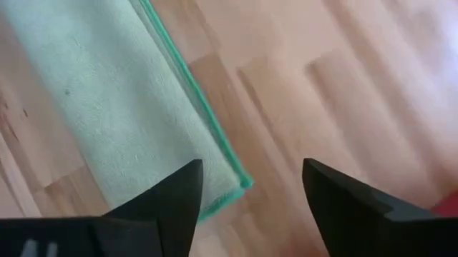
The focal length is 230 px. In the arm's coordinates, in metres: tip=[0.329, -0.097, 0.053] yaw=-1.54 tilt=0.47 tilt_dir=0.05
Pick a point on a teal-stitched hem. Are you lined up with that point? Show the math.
Teal-stitched hem: at (230, 197)
Going straight down, the gripper lands at: (249, 164)
Gap right in the picture ≈ -0.015 m
Gap up in the picture ≈ -0.024 m
Picture right, in the arm's axes = (cos(yaw), sin(yaw)) = (cos(-1.54), sin(-1.54)) = (0.031, -1.000)
Picture up, in the arm's axes = (-sin(yaw), cos(yaw)) = (1.000, 0.031)
Move = gap right × picture right + gap up × picture up = -0.015 × (0.031, -1.000) + (-0.024) × (1.000, 0.031) = (-0.024, 0.014) m
Goal = tip + move = (0.329, -0.097) + (-0.024, 0.014) = (0.305, -0.083) m
Distance to move = √((-0.024)² + 0.014²) = 0.028 m
Lined up (within 0.02 m)? 0.028 ≥ 0.02, so no
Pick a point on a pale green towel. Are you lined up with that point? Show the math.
Pale green towel: at (105, 59)
Going straight down, the gripper lands at: (249, 164)
Gap right in the picture ≈ -0.111 m
Gap up in the picture ≈ 0.080 m
Picture right, in the arm's axes = (cos(yaw), sin(yaw)) = (cos(-1.54), sin(-1.54)) = (0.031, -1.000)
Picture up, in the arm's axes = (-sin(yaw), cos(yaw)) = (1.000, 0.031)
Move = gap right × picture right + gap up × picture up = -0.111 × (0.031, -1.000) + 0.080 × (1.000, 0.031) = (0.077, 0.113) m
Goal = tip + move = (0.329, -0.097) + (0.077, 0.113) = (0.406, 0.016) m
Distance to move = √(0.077² + 0.113²) = 0.137 m
Lined up (within 0.02 m)? 0.137 ≥ 0.02, so no
